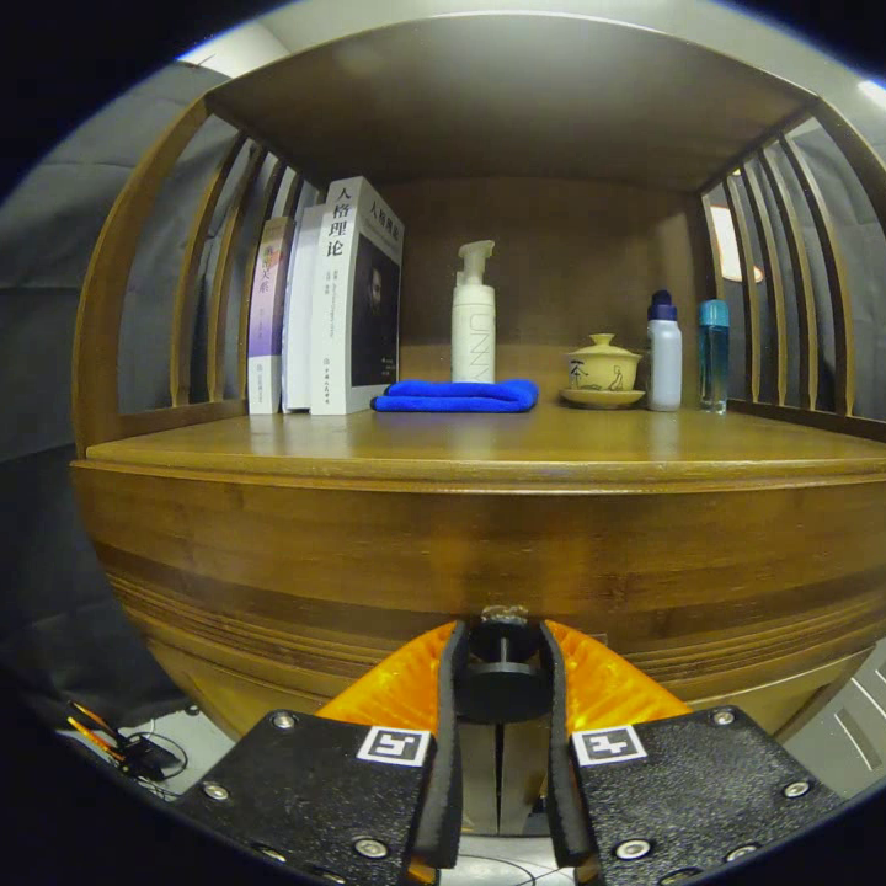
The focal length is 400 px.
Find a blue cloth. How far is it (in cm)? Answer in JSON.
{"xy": [410, 395], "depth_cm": 35.4}
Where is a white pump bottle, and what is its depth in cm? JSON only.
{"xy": [470, 297], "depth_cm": 36.7}
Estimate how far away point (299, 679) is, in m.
0.158
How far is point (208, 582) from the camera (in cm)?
16.1
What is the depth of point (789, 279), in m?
0.272
